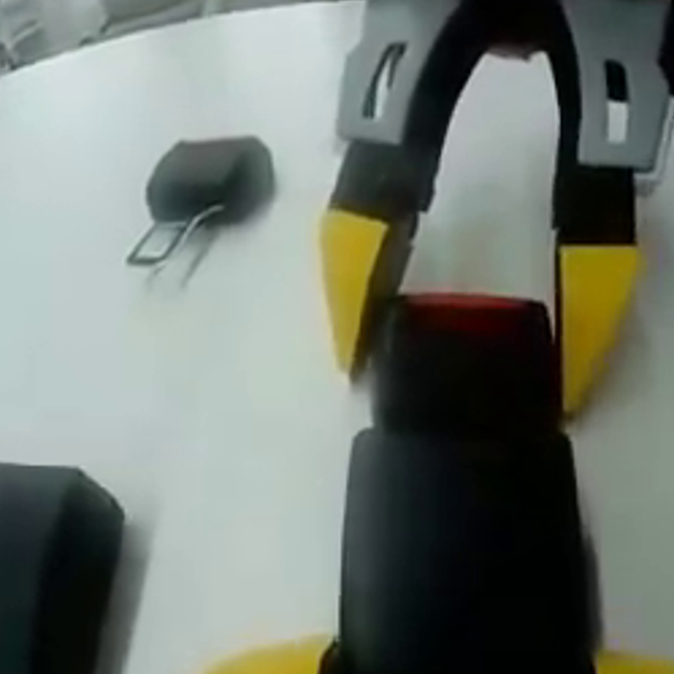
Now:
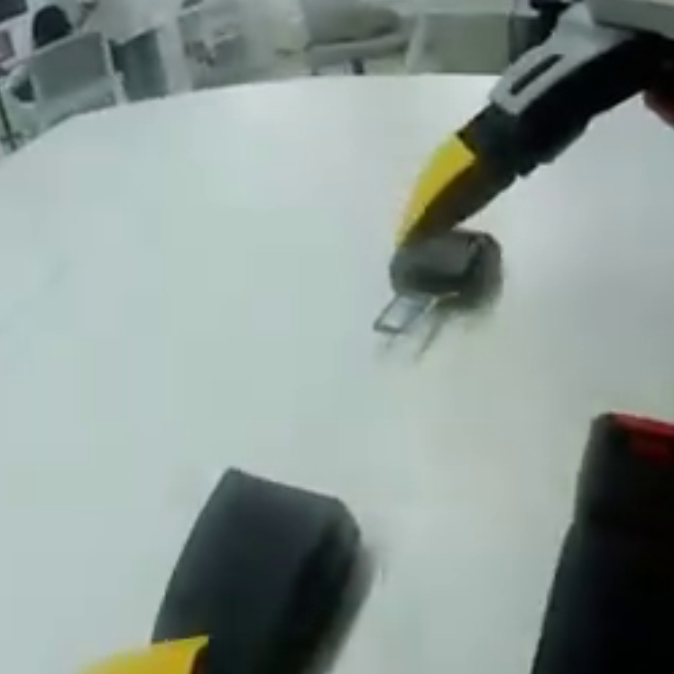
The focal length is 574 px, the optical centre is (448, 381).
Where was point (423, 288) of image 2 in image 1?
[184, 208]
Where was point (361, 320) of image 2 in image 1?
[119, 259]
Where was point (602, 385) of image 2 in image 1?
hidden
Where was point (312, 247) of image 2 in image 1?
[74, 199]
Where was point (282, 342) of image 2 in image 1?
[39, 304]
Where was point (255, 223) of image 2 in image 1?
[20, 190]
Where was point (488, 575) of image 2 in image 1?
[280, 525]
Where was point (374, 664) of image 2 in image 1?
[164, 667]
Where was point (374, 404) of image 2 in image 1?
[133, 348]
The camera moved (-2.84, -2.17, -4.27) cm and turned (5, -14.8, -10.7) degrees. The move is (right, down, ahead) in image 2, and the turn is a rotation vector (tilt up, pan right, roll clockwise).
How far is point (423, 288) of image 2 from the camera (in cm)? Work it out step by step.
Match in image 1: (184, 208)
Lens distortion: too large to triangulate
Depth ≈ 30.3 cm
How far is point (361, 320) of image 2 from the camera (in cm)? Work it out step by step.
Match in image 1: (119, 259)
Lens distortion: too large to triangulate
Depth ≈ 29.9 cm
